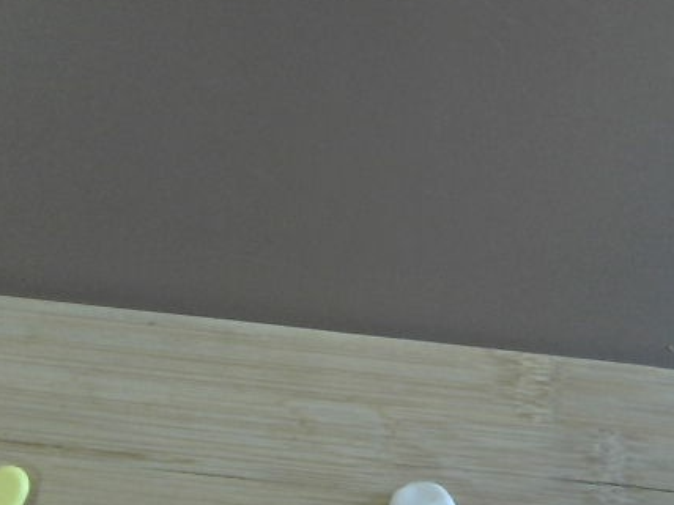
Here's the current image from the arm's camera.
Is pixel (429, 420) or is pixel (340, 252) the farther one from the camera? pixel (340, 252)
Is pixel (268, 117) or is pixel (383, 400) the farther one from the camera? pixel (268, 117)
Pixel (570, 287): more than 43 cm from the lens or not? Nope
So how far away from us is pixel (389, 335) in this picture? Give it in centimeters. 21.3
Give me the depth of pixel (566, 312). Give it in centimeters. 21.5
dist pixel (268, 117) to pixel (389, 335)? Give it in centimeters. 8.1
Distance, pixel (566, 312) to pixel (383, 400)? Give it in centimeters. 6.4
